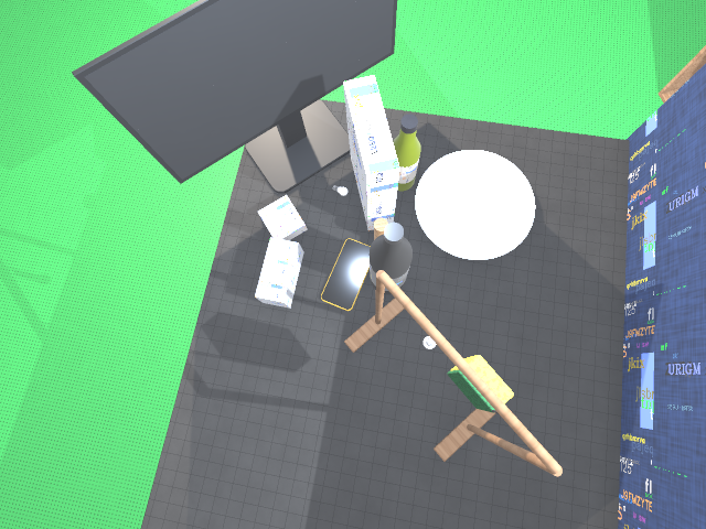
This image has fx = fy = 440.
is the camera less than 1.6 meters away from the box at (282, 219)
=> yes
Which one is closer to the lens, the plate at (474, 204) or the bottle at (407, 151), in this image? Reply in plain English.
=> The bottle, by the look of it.
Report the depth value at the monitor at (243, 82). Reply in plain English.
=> 0.754 meters or so.
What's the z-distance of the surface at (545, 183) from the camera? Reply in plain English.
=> Around 0.982 meters.
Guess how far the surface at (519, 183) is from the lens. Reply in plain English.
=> Roughly 0.966 meters from the viewpoint.
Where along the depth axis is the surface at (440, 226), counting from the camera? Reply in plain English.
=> I'd estimate 0.959 meters.
